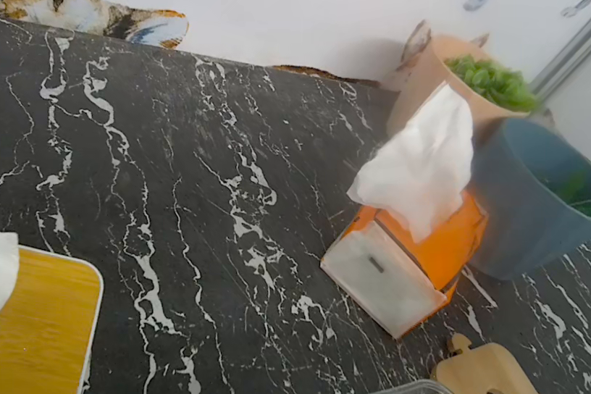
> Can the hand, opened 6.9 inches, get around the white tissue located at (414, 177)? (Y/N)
Y
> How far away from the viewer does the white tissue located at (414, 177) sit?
17.1 inches
